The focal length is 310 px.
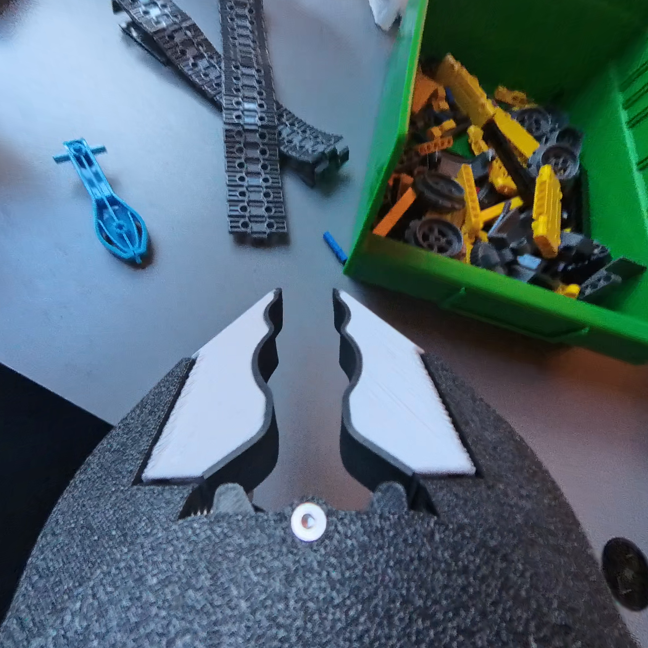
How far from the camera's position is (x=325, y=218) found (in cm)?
22.2

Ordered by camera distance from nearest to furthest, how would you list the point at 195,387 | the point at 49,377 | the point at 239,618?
the point at 239,618, the point at 195,387, the point at 49,377

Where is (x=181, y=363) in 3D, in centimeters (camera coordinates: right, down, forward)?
(-4.3, 1.2, 9.0)

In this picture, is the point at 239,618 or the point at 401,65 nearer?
the point at 239,618

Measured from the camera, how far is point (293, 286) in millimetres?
198

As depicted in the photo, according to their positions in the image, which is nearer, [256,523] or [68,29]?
[256,523]

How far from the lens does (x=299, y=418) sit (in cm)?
17.0

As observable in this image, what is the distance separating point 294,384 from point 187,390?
99 mm

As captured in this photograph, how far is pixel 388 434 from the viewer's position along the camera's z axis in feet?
0.236

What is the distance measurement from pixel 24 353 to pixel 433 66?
0.389 meters

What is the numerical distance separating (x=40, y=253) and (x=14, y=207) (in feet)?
0.113

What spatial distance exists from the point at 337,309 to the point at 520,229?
167 mm

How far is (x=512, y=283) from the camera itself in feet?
0.564

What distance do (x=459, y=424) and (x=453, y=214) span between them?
191 millimetres

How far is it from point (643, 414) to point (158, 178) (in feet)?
1.235

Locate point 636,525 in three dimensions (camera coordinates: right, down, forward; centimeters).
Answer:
(19.3, 12.5, 19.9)

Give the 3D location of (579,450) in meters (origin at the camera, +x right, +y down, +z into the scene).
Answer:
(0.165, 0.083, 0.208)

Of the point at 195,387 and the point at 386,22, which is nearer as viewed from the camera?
the point at 195,387

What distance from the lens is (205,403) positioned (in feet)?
0.253

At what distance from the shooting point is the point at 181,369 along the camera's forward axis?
8.7 centimetres

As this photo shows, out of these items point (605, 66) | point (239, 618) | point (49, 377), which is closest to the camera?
point (239, 618)

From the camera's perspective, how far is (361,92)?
28.0 centimetres

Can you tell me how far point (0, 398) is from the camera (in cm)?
18.3
